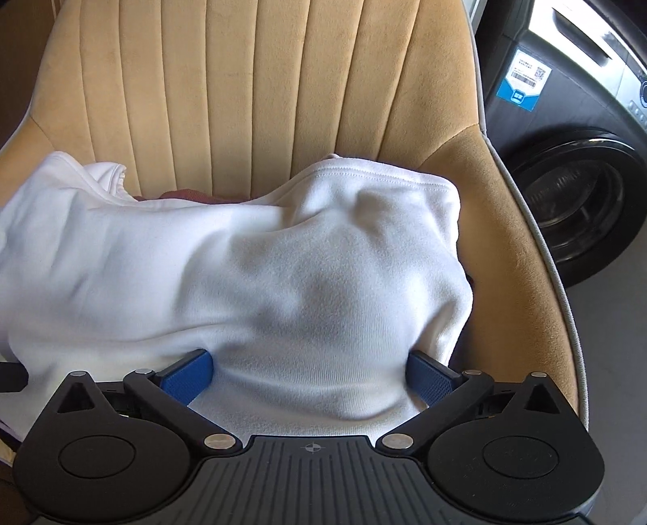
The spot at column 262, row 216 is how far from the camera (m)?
0.175 m

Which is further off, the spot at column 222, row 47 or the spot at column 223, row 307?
the spot at column 222, row 47

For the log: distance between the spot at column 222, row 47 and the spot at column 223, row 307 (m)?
0.260 m

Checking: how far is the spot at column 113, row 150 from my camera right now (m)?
0.279 m

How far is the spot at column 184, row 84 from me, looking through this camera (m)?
0.249 m

